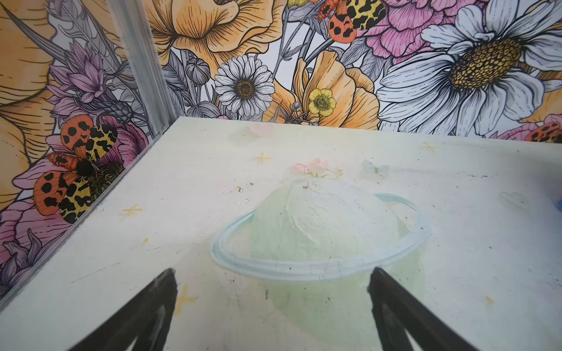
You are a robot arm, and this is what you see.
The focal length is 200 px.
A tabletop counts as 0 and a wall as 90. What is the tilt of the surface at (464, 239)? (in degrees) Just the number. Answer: 0
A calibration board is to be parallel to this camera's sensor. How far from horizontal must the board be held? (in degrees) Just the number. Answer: 49
